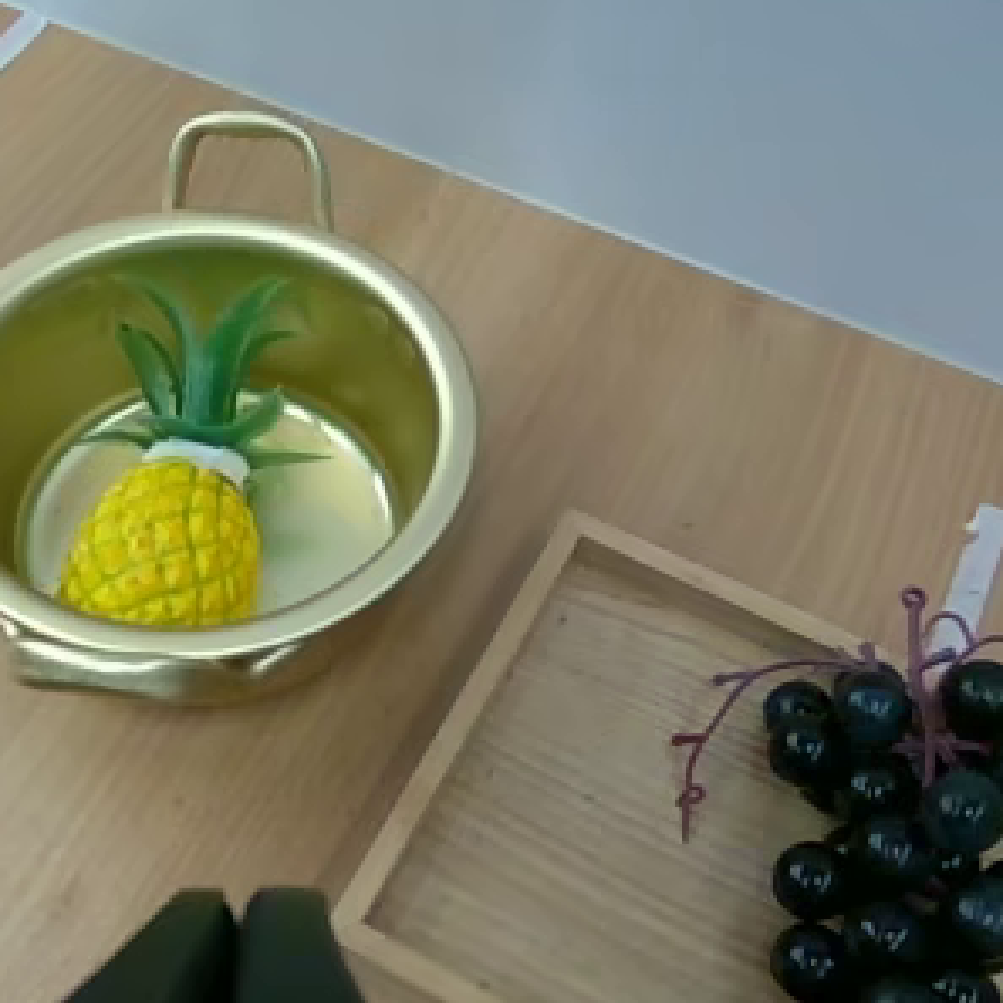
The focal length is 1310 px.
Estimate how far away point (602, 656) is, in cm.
41.4
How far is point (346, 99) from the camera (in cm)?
53.8
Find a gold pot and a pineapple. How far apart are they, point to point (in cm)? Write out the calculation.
Gold pot: at (21, 373), depth ~ 42.2 cm
Pineapple: at (163, 558), depth ~ 36.9 cm
Gap across the image ~ 8.2 cm
Depth gap = 42.2 - 36.9 = 5.3 cm
Total distance = sqrt(gap across the image**2 + depth gap**2) = sqrt(8.2**2 + 5.3**2) = 9.8 cm
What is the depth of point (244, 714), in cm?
40.9
